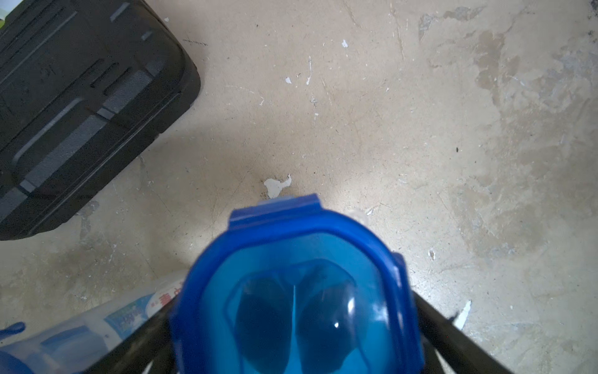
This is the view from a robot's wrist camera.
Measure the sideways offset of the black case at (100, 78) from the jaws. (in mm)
163 mm to the left
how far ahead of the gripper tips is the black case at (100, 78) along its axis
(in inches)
approx. 5.1 in
